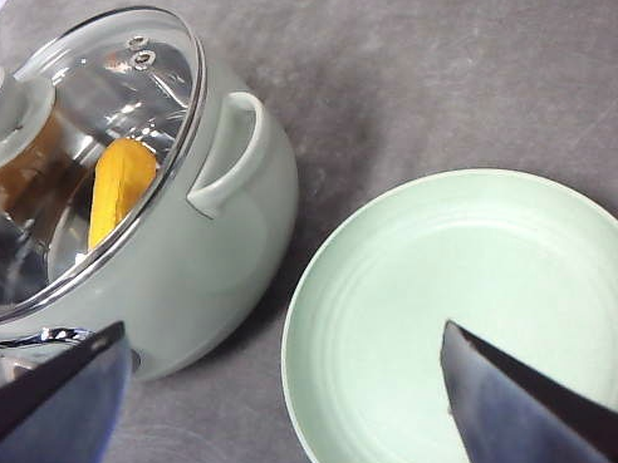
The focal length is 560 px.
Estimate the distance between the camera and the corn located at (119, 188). 15.7 in
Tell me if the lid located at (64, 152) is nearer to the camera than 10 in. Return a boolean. false
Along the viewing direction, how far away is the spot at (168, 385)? 16.1 in
